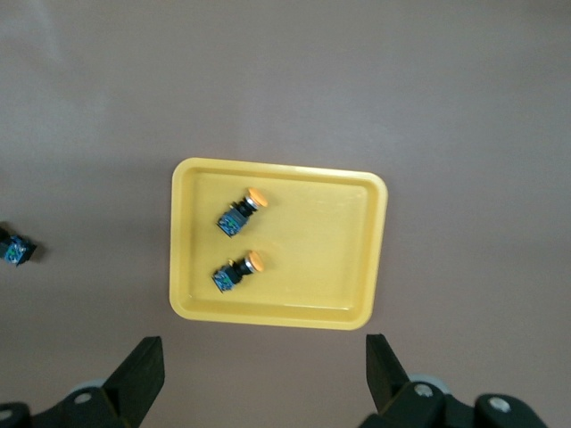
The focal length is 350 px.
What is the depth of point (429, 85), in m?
0.535
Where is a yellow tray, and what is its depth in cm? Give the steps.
Pixel: (316, 236)
Endpoints: (172, 237), (379, 253)
Span in pixels = sqrt((379 - 172)^2 + (253 - 237)^2) = 208 px
Real span: about 33.1 cm
Depth = focal length * real span / span in pixels = 350 * 33.1 / 208 = 55.7 cm
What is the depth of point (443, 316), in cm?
60.0
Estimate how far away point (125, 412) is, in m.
0.115
